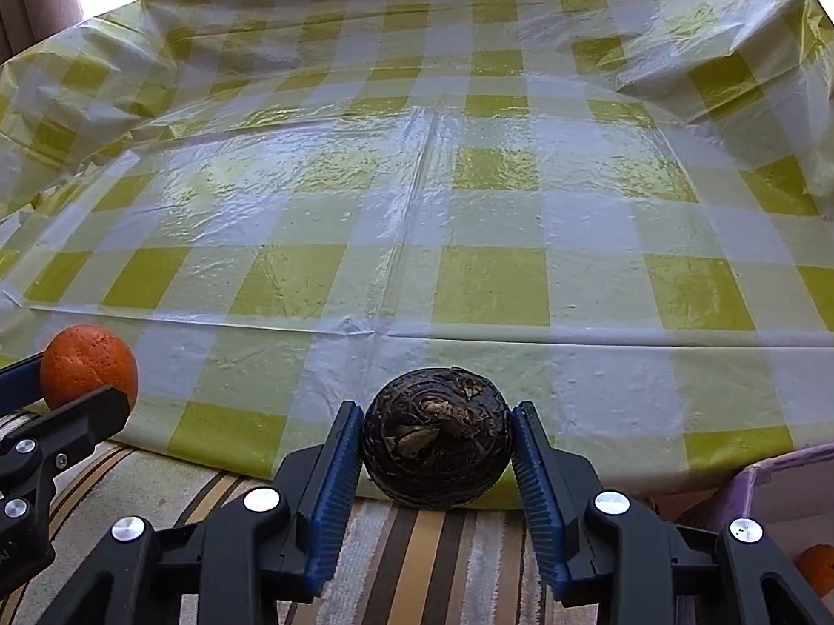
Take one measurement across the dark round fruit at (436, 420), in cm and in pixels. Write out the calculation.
Real size ≈ 3.8 cm
Edges: (436, 368), (436, 509)
Apparent size = 509 − 368 = 141 px
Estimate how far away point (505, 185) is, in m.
0.290
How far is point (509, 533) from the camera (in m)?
0.163
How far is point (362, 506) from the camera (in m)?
0.166
